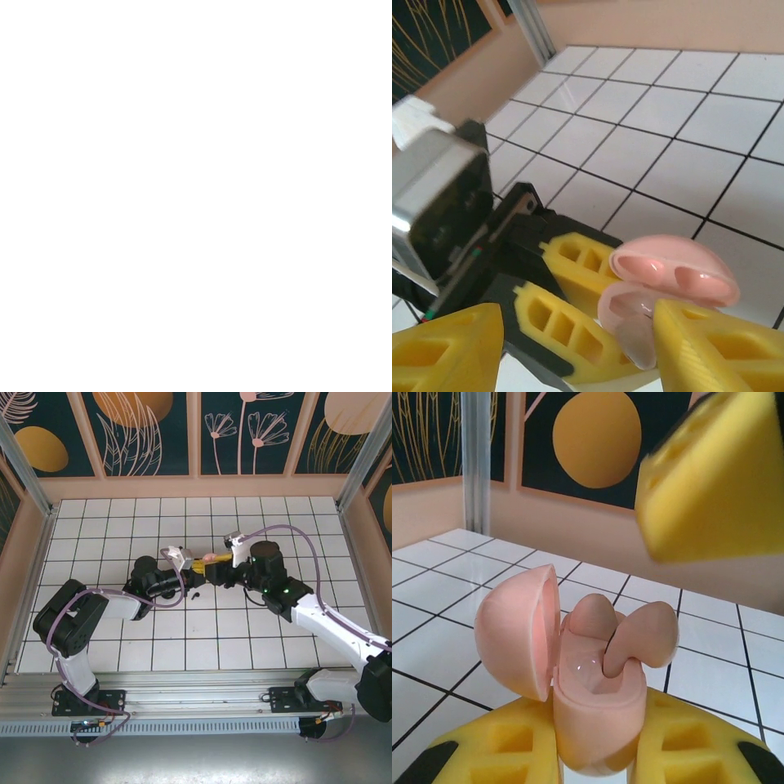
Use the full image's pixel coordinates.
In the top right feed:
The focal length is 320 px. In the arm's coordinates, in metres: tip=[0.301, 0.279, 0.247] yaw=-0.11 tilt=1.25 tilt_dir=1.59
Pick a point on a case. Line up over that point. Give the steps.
Case: pixel (631, 310)
Where the gripper would land: (608, 354)
Offset right in the image ≈ 0.011 m
Offset up in the image ≈ 0.013 m
Image right, in the arm's axes = (cos(yaw), sin(yaw)) = (cos(-0.11), sin(-0.11)) = (0.994, -0.110)
Image up, in the arm's axes = (-sin(yaw), cos(yaw)) = (0.110, 0.994)
Move = offset right · image right + offset up · image up = 0.011 · (0.994, -0.110) + 0.013 · (0.110, 0.994) = (0.012, 0.012) m
New position = tip + move = (0.301, 0.279) + (0.012, 0.012) = (0.313, 0.291) m
Length of the move = √(0.012² + 0.012²) = 0.017 m
Lined up already (within 0.02 m)? 0.017 < 0.02, so yes
